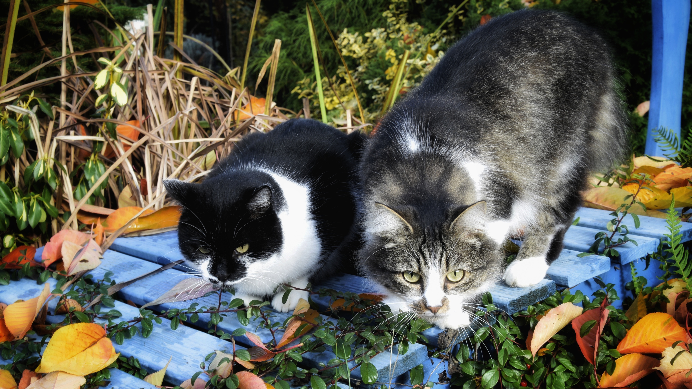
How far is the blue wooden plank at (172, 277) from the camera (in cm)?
120.6
